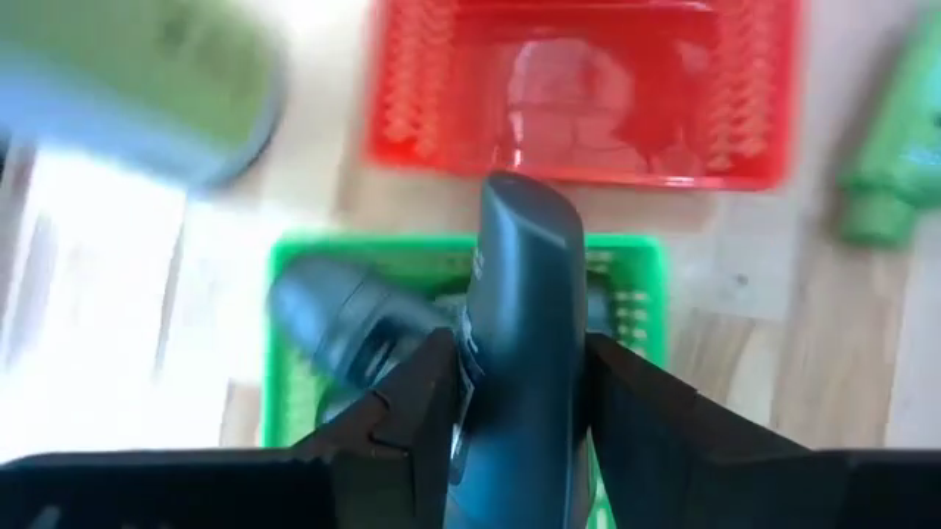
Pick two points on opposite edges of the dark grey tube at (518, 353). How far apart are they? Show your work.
Actual size ≈ 2.4 cm
Opposite edges: (460, 349), (582, 358)
Apparent size = √((582 - 460)² + (358 - 349)²) = 122 px
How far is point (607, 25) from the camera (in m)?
0.225
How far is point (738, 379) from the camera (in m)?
0.206
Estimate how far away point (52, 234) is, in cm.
28.9
